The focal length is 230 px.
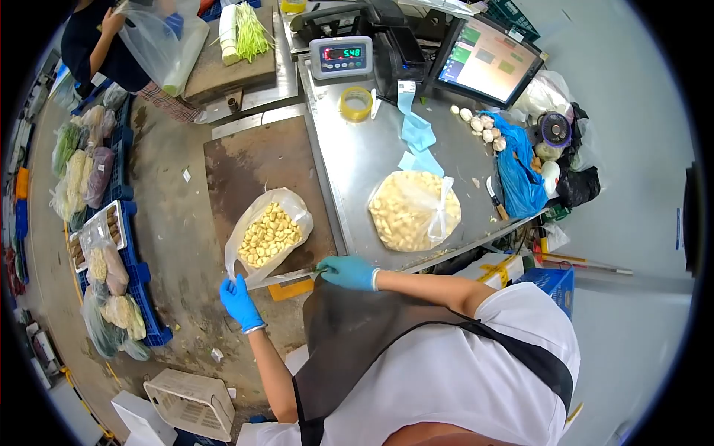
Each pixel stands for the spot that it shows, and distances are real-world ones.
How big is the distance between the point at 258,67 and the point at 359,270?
0.974m

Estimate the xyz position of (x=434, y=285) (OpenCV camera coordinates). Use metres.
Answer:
(0.168, 0.134, 0.437)

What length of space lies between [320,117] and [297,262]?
52.4 centimetres

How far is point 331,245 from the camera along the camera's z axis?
86.8 centimetres

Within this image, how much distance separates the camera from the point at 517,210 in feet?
2.323

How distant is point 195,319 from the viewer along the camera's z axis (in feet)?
4.084

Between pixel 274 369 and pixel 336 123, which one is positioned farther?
pixel 336 123

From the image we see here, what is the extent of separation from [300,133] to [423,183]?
529mm

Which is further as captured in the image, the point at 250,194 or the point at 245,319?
the point at 250,194

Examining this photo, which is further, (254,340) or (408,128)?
(408,128)

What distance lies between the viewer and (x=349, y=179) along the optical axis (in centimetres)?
66.6

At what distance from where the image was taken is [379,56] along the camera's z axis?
0.613 metres

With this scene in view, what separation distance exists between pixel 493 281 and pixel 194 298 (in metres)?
1.810

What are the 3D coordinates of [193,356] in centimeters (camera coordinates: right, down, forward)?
(-121.7, 103.5, 119.9)

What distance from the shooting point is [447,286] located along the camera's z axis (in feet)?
1.404

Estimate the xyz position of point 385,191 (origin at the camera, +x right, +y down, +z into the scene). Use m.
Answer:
(0.089, -0.080, 0.619)

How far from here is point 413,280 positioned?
17.78 inches

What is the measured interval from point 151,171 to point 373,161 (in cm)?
170.8

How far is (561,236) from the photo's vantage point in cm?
145.0

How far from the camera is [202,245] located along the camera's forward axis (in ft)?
4.245

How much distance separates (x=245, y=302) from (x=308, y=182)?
1.781ft

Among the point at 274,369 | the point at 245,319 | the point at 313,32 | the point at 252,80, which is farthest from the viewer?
the point at 252,80

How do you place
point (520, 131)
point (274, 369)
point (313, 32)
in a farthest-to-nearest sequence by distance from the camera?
point (520, 131), point (313, 32), point (274, 369)
